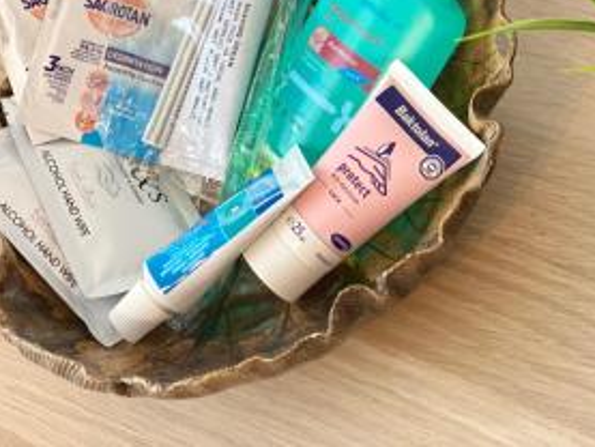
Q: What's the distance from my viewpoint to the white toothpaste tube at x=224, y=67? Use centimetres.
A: 90.7 centimetres
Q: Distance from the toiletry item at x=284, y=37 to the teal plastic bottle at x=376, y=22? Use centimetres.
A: 7.0 centimetres
